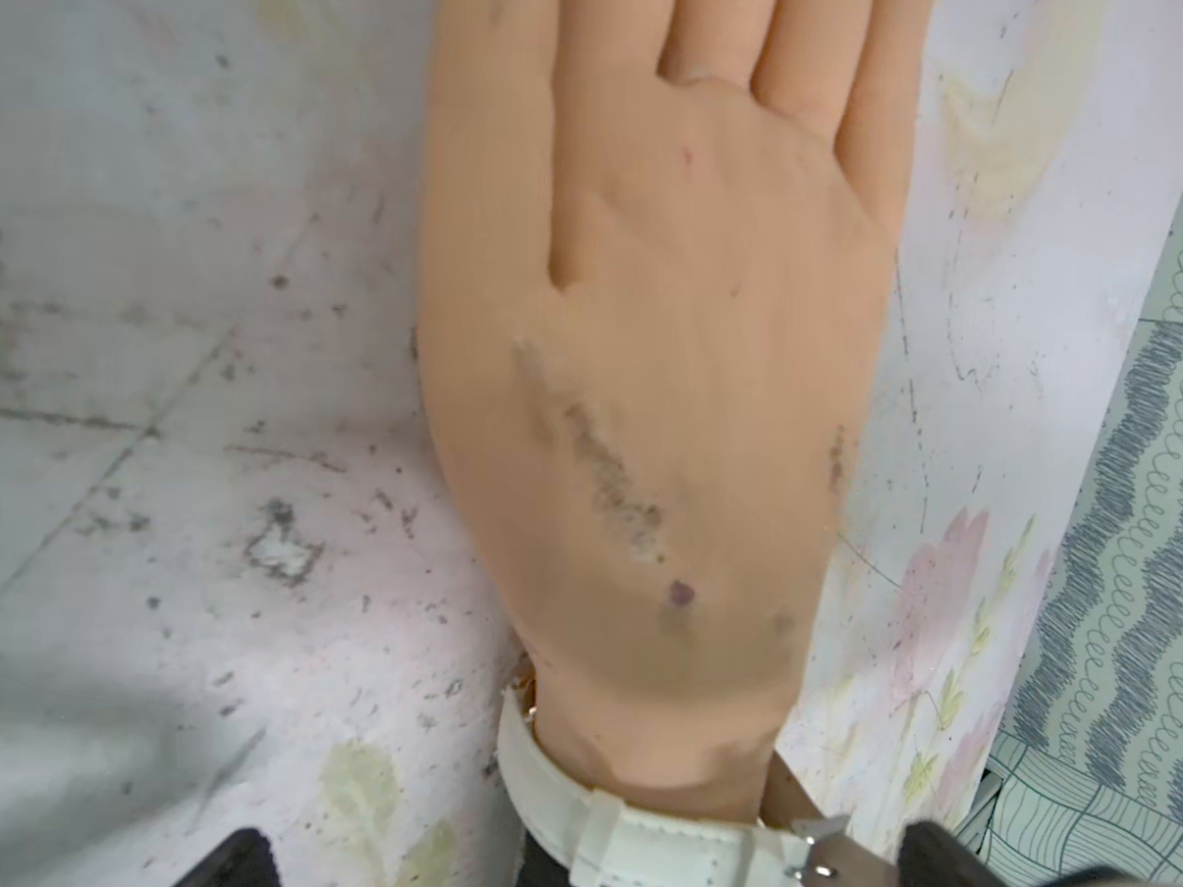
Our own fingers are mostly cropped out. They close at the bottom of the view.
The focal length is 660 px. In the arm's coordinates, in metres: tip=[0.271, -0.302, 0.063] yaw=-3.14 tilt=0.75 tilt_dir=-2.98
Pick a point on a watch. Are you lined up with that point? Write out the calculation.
Watch: at (661, 863)
Where the gripper would land if lowered vertically: (425, 709)
Error right in the image ≈ 0.021 m
Error up in the image ≈ -0.018 m
Image right, in the arm's axes = (cos(yaw), sin(yaw)) = (cos(-3.14), sin(-3.14)) = (-1.000, -0.002)
Image up, in the arm's axes = (-sin(yaw), cos(yaw)) = (0.002, -1.000)
Move = error right × image right + error up × image up = 0.021 × (-1.000, -0.002) + (-0.018) × (0.002, -1.000) = (-0.021, 0.018) m
Target = tip + move = (0.271, -0.302) + (-0.021, 0.018) = (0.250, -0.284) m
Length of the move = √((-0.021)² + 0.018²) = 0.028 m
Lined up (within 0.02 m)? 0.028 ≥ 0.02, so no
